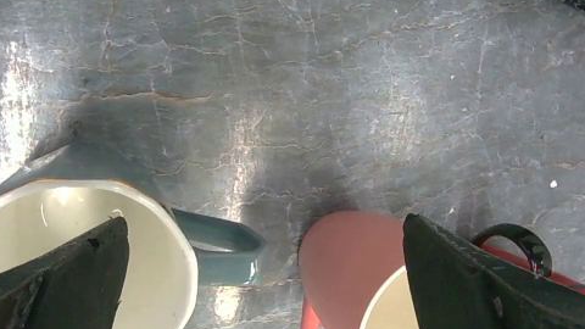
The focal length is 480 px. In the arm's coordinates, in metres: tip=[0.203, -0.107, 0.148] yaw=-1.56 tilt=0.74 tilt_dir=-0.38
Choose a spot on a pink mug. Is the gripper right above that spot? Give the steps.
Pink mug: at (351, 252)
Spot straight below the gripper: (188, 160)
Offset right in the image ≈ 0.074 m
Offset up in the image ≈ -0.043 m
Image right, in the arm's axes = (cos(yaw), sin(yaw)) = (cos(-1.56), sin(-1.56)) = (0.011, -1.000)
Image up, in the arm's axes = (-sin(yaw), cos(yaw)) = (1.000, 0.011)
Move = offset right · image right + offset up · image up = 0.074 · (0.011, -1.000) + (-0.043) · (1.000, 0.011) = (-0.042, -0.074) m
New position = tip + move = (0.203, -0.107) + (-0.042, -0.074) = (0.161, -0.181) m
Length of the move = √((-0.042)² + (-0.074)²) = 0.085 m
Lined up (within 0.02 m)? 0.085 ≥ 0.02, so no
